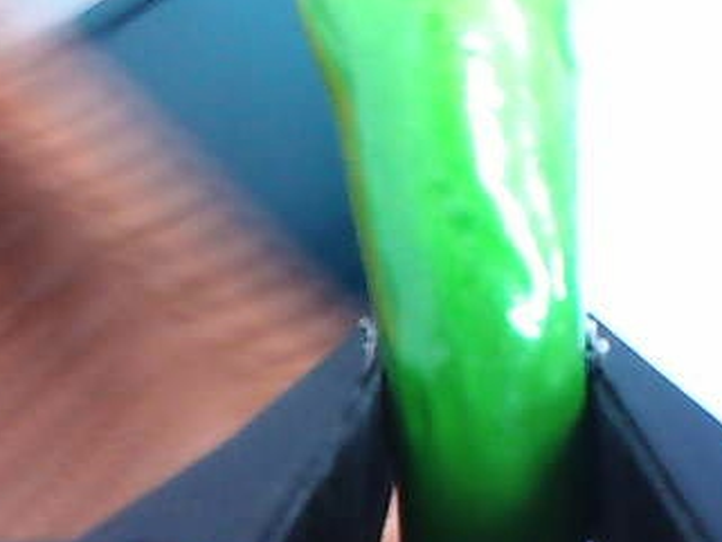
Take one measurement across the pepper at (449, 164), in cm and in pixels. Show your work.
Physical size ≈ 2.3 cm
Edge pixels: (350, 172), (574, 155)
Apparent size = √((574 - 350)² + (172 - 155)²) = 225 px
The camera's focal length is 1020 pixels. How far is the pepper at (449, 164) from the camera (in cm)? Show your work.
Depth = focal length · physical size / apparent size = 1020 · 2.3 / 225 = 10.4 cm
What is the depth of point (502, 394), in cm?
10.1
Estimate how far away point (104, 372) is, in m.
0.307
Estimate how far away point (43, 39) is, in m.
0.362
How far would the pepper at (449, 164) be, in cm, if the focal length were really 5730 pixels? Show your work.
Depth = focal length · physical size / apparent size = 5730 · 2.3 / 225 = 58.6 cm
